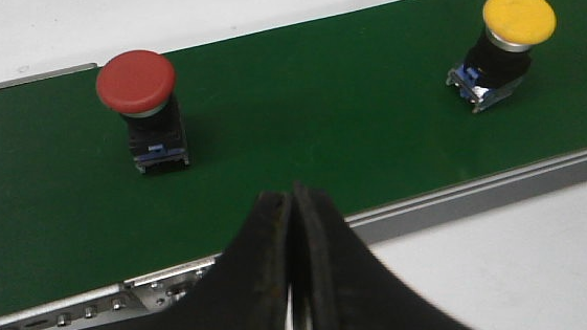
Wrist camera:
Which image direction, left or right, takes a centred tool toward the red button seen at (137,80)?
left
Counting the yellow button seen at (521,19) and the red button seen at (137,80), how many lie further right in the image than the red button seen at (137,80): one or none?
one
Which half of the photo would you search to find the yellow button seen at (521,19), right or left?
right
